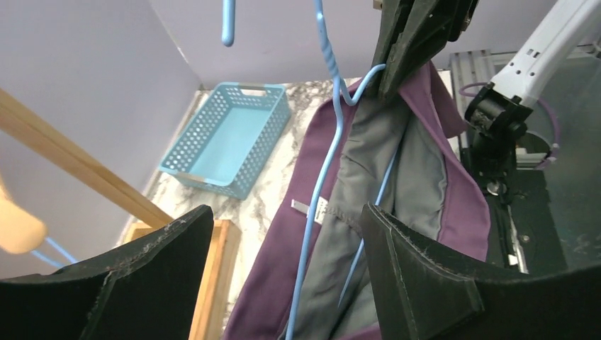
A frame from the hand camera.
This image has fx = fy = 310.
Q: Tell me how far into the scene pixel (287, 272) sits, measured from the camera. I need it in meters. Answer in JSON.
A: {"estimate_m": 0.218}
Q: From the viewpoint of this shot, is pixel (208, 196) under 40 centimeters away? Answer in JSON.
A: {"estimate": false}
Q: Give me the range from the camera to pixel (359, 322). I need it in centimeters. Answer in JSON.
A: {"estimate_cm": 24.7}
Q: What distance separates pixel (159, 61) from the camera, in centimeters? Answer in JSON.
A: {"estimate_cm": 83.2}
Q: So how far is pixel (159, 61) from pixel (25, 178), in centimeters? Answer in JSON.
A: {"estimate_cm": 44.7}
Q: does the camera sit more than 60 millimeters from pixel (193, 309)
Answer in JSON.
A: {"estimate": true}
